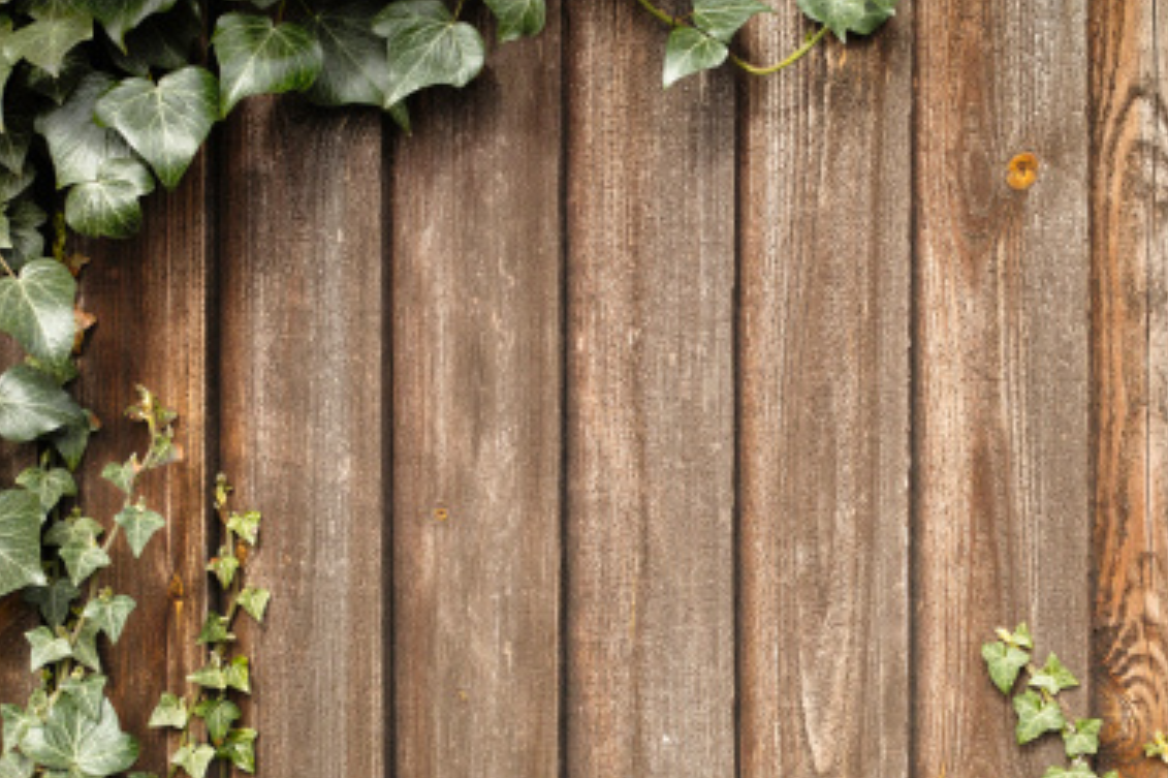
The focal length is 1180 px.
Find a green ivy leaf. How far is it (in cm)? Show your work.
Position in the image: (162, 119)
Edges: (103, 122), (215, 113)
Size in the image = √((215 − 103)² + (122 − 113)²) = 112 px
Actual size ≈ 6.3 cm
Distance = focal length × actual size ÷ size in the image = 1180 × 6.3 ÷ 112 = 66.4 cm
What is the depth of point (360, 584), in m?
0.704
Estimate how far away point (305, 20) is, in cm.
68.7
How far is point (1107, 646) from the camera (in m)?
0.694
